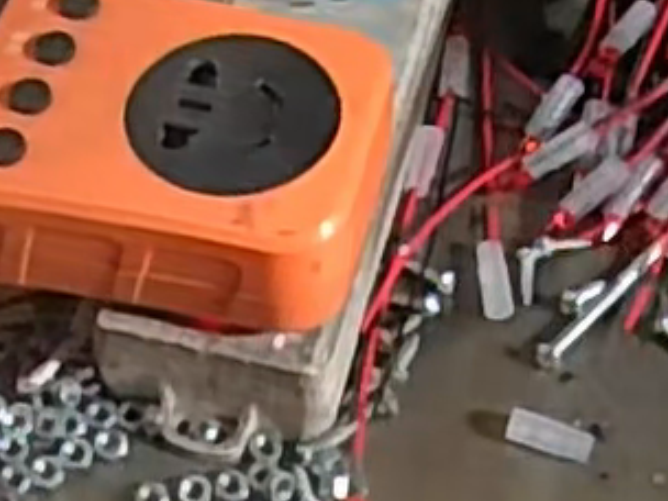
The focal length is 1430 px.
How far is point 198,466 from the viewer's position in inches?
12.12

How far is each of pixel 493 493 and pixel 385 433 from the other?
26 mm

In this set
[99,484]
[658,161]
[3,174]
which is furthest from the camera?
[658,161]

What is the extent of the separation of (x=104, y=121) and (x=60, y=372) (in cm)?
6.5

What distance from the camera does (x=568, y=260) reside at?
13.51 inches

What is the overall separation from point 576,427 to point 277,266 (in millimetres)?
91

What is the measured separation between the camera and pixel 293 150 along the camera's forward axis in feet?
0.900

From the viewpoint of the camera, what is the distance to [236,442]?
31.0cm

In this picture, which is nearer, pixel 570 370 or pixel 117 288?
pixel 117 288

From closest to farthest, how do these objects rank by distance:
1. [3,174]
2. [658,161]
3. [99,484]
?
[3,174]
[99,484]
[658,161]

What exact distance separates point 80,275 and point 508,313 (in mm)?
106

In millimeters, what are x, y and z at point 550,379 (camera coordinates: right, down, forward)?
(49, 29, 328)

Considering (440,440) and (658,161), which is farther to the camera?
(658,161)

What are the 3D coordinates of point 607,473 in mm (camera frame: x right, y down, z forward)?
(59, 48, 315)

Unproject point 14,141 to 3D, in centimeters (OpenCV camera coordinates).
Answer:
(-6.2, -2.1, 27.5)

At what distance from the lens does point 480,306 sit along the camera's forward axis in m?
0.335

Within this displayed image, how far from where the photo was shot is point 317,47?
28.9 centimetres

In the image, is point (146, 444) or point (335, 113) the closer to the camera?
point (335, 113)

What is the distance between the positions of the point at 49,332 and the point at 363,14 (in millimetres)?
107

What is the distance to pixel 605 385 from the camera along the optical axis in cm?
32.8

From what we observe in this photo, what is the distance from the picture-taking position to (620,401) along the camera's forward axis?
1.070 feet

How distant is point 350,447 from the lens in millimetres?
311
